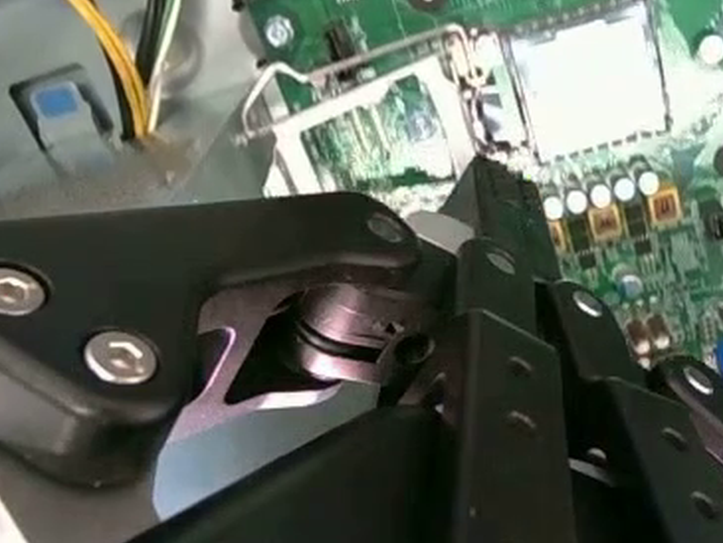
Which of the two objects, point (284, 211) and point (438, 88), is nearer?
point (284, 211)

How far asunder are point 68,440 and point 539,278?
0.081 metres

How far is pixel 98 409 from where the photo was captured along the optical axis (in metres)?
0.070

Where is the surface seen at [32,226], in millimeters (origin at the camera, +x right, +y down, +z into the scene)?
(-34, -5, 85)

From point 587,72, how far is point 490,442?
0.164 meters

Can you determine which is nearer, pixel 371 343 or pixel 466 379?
pixel 466 379

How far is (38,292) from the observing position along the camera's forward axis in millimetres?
78

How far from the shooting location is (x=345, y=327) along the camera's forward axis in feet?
0.376

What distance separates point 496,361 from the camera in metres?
0.091

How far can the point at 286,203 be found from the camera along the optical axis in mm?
110

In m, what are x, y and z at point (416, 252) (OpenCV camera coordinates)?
(0.008, -0.003, 0.116)

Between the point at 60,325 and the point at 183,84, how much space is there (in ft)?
0.598

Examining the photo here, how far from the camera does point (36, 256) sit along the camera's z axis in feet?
0.269

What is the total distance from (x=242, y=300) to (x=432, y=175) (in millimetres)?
153

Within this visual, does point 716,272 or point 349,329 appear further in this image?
point 716,272

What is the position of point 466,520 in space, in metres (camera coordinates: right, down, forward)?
(0.009, 0.021, 0.067)

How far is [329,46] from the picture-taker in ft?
0.722

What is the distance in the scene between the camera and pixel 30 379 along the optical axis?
0.070m

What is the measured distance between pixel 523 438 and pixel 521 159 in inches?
6.48

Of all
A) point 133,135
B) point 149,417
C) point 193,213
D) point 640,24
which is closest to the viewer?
point 149,417

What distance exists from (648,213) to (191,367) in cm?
19.0

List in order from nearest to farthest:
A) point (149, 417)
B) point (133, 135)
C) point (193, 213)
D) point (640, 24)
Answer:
point (149, 417), point (193, 213), point (640, 24), point (133, 135)

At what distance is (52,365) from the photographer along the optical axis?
0.071 m
